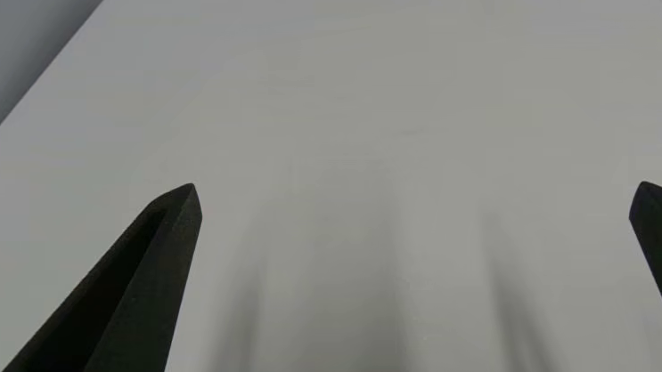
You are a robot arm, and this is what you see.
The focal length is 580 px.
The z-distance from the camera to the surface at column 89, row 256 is 0.287 m.
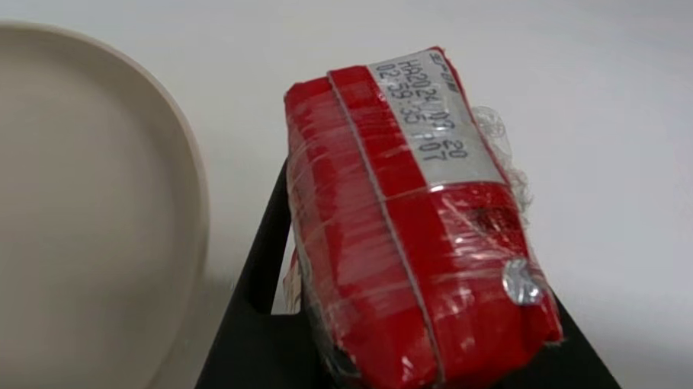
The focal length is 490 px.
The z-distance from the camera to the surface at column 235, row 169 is 0.229 m.
